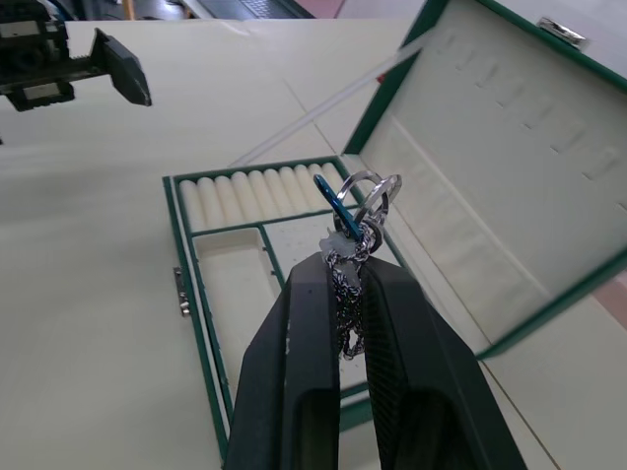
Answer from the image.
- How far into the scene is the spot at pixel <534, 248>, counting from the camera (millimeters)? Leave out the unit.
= 239
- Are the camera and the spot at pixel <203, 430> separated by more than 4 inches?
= Yes
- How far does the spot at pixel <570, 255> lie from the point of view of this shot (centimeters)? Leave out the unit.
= 22.1
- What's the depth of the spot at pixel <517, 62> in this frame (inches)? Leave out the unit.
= 9.7
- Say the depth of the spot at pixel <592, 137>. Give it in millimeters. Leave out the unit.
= 212
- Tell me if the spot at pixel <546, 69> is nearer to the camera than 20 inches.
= Yes
